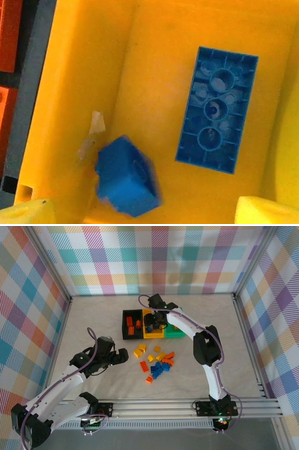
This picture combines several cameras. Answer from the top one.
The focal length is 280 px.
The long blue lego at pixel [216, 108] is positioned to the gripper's right.
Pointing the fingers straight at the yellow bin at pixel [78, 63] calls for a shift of 0.03 meters to the left and 0.04 meters up.
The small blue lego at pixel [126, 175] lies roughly 0.05 meters from the fingertips.
